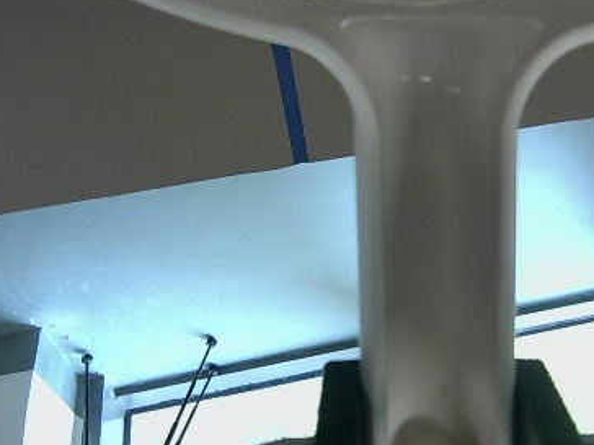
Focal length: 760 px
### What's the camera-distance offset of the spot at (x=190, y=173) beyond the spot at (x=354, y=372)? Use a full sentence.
Compared with the spot at (x=354, y=372), the spot at (x=190, y=173) is farther from the lens by 361 mm.

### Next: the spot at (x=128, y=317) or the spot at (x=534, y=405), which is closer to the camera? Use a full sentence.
Of the spot at (x=128, y=317) and the spot at (x=534, y=405), the one in front from the camera's view is the spot at (x=534, y=405).

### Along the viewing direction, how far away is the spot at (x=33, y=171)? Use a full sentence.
The camera is separated from the spot at (x=33, y=171) by 493 mm.

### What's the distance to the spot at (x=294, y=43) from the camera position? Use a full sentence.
The z-distance from the camera to the spot at (x=294, y=43) is 157 mm.

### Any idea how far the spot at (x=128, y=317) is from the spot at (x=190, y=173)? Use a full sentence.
Measured point to point, the spot at (x=128, y=317) and the spot at (x=190, y=173) are 1404 mm apart.

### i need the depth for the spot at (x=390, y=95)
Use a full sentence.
Relative to the camera, the spot at (x=390, y=95) sits at a depth of 146 mm.

